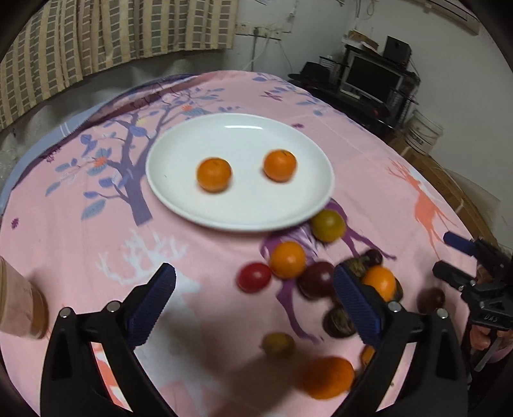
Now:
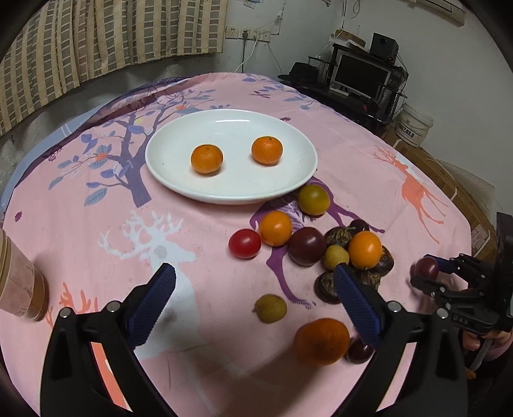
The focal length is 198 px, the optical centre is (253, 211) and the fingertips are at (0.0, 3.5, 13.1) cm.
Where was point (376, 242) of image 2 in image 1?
[390, 278]
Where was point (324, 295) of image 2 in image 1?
[332, 331]
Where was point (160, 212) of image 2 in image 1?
[162, 234]
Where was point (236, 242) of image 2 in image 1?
[245, 275]
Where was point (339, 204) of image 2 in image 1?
[352, 227]
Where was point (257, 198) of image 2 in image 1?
[269, 228]
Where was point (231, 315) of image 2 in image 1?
[236, 349]
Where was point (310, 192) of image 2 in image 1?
[326, 218]
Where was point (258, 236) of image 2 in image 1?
[269, 269]
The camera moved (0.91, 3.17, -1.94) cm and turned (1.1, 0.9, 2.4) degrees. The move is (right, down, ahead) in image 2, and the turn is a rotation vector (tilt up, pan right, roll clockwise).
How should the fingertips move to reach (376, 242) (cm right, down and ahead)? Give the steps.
Same point in image 1: (390, 278)
Lens distortion: too large to triangulate
Estimated depth ≈ 16.5 cm
Right of the camera ≈ 12.0 cm
Down from the camera ≈ 3.0 cm
Offset = (right, down, depth) − fingertips = (12.0, 3.0, 16.5) − (0.0, 3.5, 13.1) = (12.0, -0.5, 3.4) cm
Between the fingers? no
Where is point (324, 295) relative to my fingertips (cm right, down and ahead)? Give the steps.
Same point in image 1: (332, 331)
Lens distortion: too large to triangulate
Estimated depth ≈ 16.3 cm
Right of the camera ≈ 6.5 cm
Down from the camera ≈ 7.9 cm
Offset = (right, down, depth) − fingertips = (6.5, 7.9, 16.3) − (0.0, 3.5, 13.1) = (6.5, 4.4, 3.2) cm
Between the fingers? no
